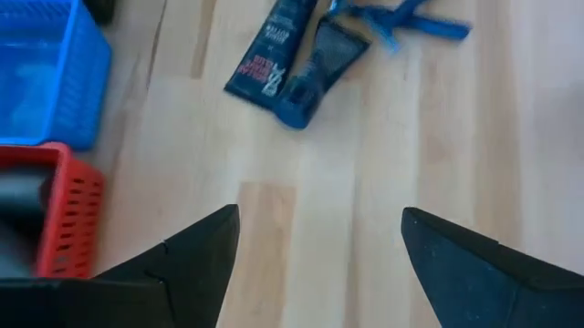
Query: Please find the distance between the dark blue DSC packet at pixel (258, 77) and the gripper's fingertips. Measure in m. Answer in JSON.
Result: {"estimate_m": 0.163}
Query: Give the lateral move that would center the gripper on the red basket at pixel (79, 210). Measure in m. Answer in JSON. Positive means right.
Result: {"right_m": -0.167}
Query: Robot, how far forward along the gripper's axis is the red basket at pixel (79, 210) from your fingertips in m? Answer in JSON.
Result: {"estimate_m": 0.093}
